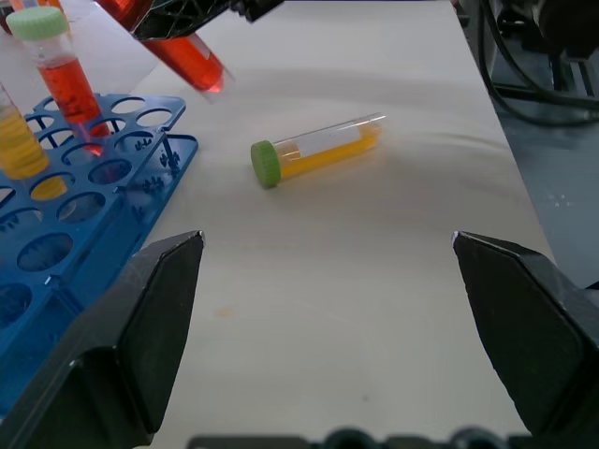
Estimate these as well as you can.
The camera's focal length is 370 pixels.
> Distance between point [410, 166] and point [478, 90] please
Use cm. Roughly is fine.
16 centimetres.
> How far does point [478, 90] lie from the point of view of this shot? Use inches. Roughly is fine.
15 inches.
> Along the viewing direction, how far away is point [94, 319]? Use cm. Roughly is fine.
6 centimetres.
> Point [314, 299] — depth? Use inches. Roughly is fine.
9 inches.
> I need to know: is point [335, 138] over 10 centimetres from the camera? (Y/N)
Y.
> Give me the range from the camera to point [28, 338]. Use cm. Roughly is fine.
18 centimetres.
